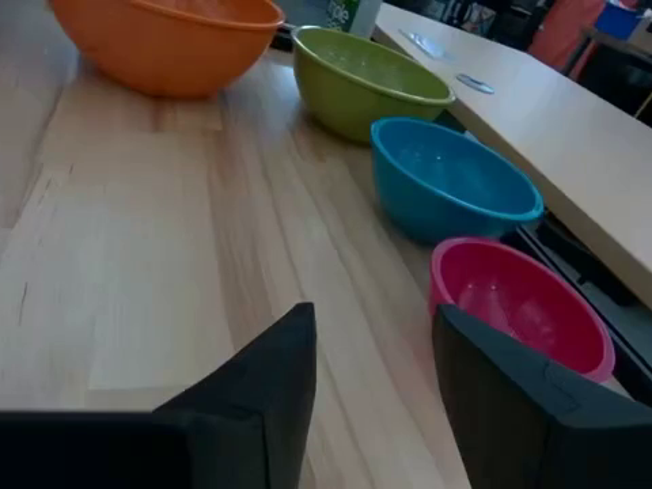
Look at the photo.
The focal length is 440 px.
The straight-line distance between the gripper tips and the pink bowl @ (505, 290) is 221 millimetres.
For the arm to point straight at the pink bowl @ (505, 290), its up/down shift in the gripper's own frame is 78 millimetres down.
